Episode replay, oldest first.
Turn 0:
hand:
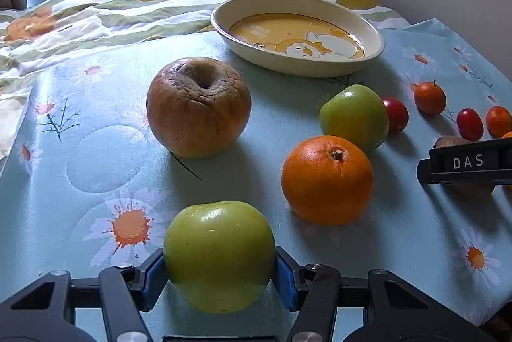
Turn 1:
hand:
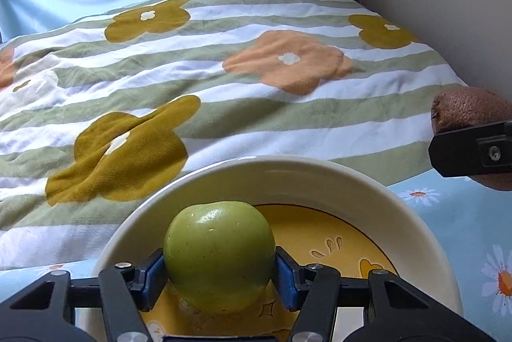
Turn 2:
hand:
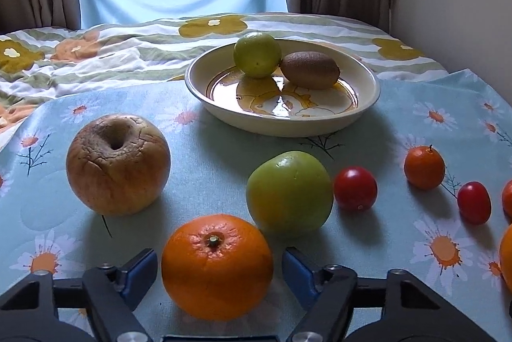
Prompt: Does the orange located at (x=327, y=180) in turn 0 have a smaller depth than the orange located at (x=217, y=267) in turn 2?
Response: no

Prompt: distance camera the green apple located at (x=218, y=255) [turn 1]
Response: 12.1 cm

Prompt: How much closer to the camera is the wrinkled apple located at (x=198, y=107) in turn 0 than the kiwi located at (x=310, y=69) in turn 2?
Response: 11.8 cm

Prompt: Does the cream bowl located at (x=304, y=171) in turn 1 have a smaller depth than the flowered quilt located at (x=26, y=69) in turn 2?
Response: yes

